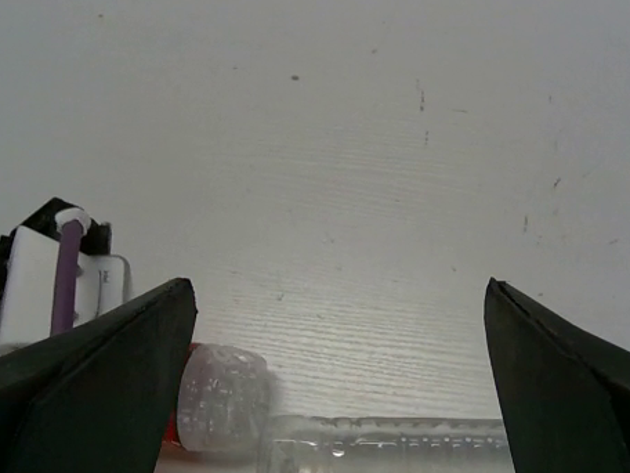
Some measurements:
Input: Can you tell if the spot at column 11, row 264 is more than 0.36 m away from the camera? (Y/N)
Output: N
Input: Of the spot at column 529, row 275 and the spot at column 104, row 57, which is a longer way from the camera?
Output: The spot at column 104, row 57
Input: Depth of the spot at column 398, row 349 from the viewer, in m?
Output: Around 0.362 m
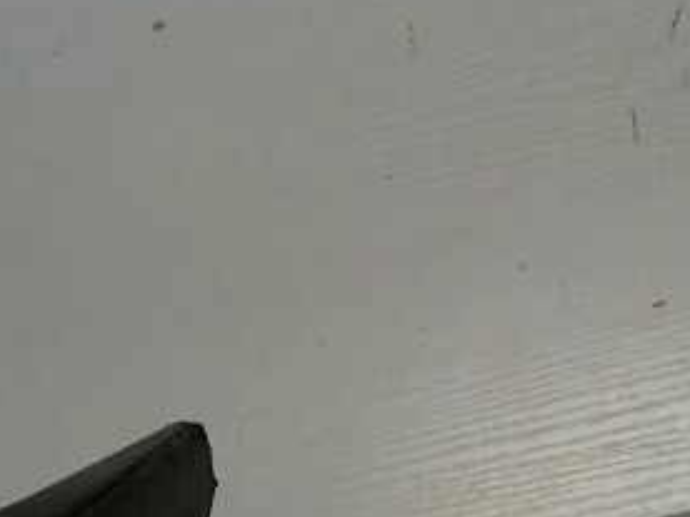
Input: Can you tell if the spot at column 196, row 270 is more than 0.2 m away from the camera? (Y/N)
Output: Y
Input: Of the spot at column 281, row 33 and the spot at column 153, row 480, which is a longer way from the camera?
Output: The spot at column 281, row 33
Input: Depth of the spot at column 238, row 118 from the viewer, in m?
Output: Around 0.431 m
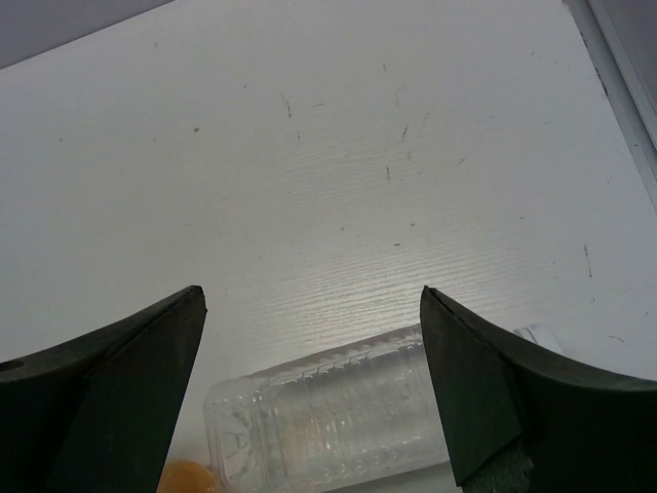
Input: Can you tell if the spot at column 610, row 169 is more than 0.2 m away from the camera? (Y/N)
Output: Y
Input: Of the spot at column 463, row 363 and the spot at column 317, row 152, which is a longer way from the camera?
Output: The spot at column 317, row 152
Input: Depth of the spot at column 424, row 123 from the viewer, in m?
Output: Around 0.369 m
